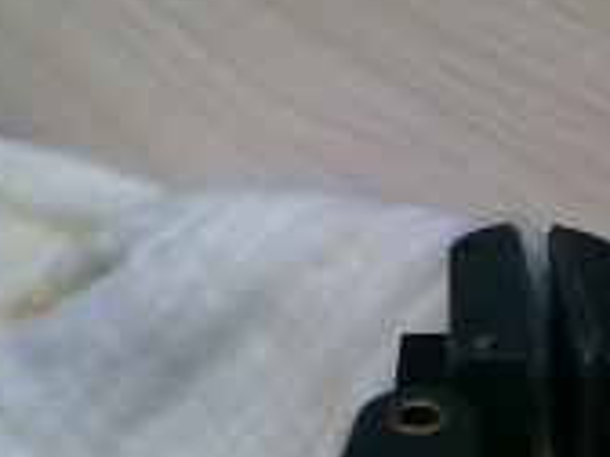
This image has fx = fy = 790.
For this image, determine the depth of the point at x=401, y=125. -> 288 mm
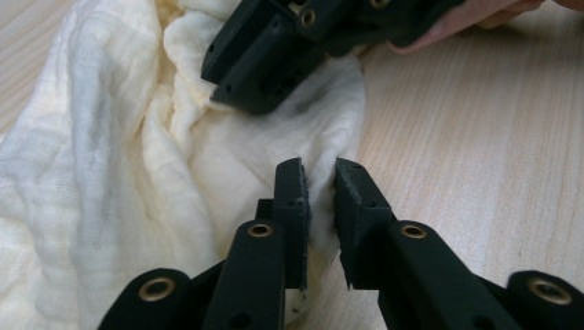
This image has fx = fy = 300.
For this image, determine the depth of the point at x=544, y=91. -> 141 mm
